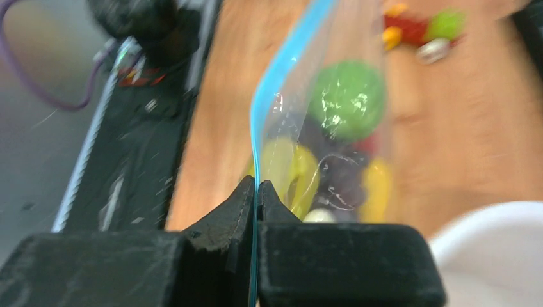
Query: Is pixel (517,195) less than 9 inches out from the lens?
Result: no
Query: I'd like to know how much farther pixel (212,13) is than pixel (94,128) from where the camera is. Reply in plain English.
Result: Depth difference is 2.7 inches.
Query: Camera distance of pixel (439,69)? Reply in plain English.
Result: Estimated at 15.3 inches.
